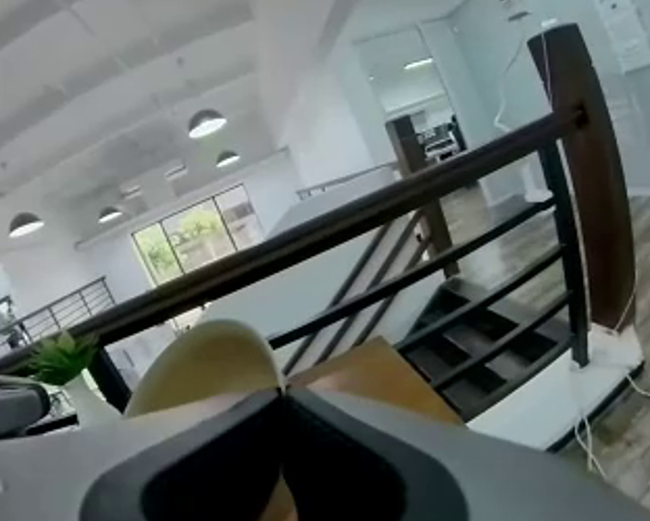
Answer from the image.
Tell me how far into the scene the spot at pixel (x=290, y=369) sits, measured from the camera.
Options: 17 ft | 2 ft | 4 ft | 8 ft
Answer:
8 ft
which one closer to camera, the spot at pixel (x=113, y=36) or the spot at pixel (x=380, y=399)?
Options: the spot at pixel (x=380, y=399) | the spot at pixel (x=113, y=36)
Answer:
the spot at pixel (x=380, y=399)
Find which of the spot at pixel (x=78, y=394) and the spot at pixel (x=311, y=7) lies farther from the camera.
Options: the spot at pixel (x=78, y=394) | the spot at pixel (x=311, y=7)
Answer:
the spot at pixel (x=311, y=7)
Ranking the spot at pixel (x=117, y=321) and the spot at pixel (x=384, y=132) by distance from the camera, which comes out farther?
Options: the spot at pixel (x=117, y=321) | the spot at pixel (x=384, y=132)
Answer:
the spot at pixel (x=384, y=132)
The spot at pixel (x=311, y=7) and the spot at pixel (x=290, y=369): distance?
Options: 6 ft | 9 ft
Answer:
9 ft
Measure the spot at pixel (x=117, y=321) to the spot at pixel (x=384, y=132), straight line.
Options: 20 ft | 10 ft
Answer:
10 ft
